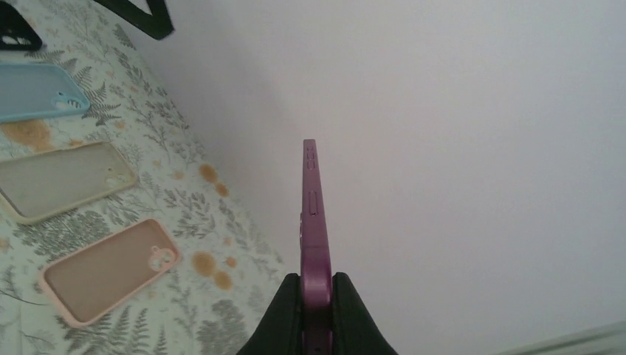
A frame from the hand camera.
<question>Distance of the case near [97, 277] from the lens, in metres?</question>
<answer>About 0.359 metres</answer>
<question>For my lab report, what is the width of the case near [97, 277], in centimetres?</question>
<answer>About 7.7 centimetres</answer>
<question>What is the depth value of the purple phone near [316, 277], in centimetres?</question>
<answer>About 8.2 centimetres</answer>
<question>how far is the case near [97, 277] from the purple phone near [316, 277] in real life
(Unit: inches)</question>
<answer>About 15.1 inches</answer>
